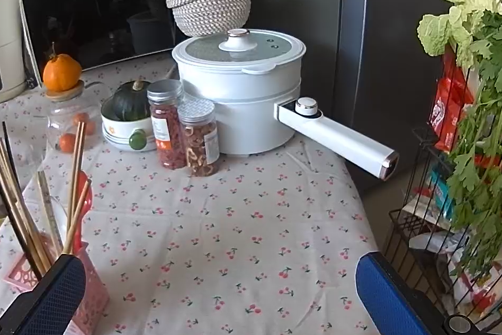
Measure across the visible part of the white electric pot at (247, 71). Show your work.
True span ≈ 19.8 cm
Edge pixels: (278, 146), (295, 38)
Span in pixels = √((295 − 278)² + (146 − 38)²) = 109 px
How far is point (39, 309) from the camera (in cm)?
7.5
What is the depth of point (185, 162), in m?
0.575
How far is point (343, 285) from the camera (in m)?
0.358
